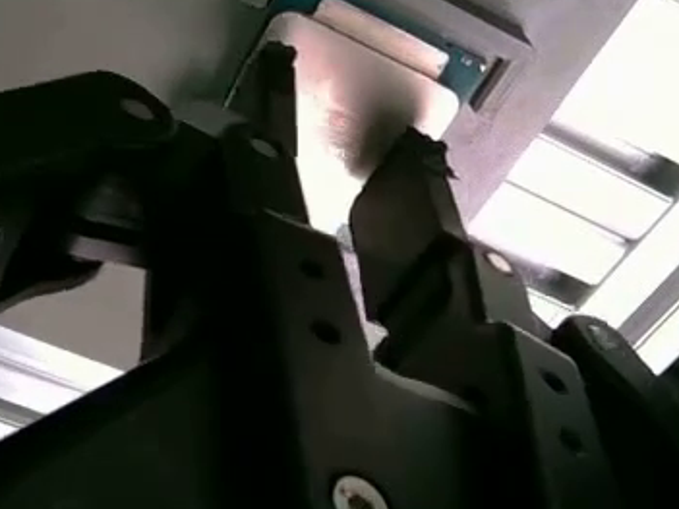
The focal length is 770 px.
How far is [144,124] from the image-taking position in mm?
108

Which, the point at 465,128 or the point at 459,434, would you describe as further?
the point at 465,128

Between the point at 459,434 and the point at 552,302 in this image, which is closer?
the point at 459,434

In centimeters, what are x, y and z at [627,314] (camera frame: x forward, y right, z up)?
(22.0, 7.9, -1.6)

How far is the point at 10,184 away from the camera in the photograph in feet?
0.286

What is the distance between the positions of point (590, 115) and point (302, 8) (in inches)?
3.03

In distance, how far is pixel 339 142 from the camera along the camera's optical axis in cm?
16.0

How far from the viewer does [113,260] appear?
0.355 feet

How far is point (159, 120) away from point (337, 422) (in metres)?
0.058

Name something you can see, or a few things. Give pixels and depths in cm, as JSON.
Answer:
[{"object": "cpu", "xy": [345, 93], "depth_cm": 15.4}]

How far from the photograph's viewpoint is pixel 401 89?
0.503ft

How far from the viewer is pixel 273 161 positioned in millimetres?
114

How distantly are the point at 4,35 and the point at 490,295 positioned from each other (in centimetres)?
11.7

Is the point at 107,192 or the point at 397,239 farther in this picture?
the point at 397,239

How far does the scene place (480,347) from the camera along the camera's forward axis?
10.5cm

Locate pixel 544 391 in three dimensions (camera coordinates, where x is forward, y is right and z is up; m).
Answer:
(0.093, 0.024, -0.016)

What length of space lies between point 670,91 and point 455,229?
0.266ft

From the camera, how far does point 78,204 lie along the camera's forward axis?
0.101m
